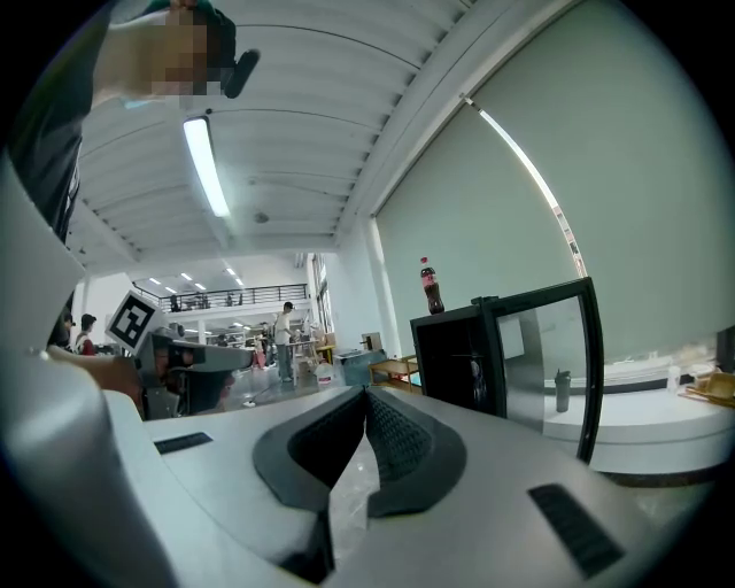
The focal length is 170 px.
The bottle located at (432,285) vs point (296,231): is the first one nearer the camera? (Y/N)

Y

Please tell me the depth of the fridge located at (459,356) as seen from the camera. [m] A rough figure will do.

0.75m from the camera.

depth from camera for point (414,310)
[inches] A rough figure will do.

Somewhere near 73in.

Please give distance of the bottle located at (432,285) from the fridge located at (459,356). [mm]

That's roughly 380mm.

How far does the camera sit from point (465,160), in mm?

Around 1082mm.

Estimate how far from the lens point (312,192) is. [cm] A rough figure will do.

Roughly 217cm from the viewpoint.

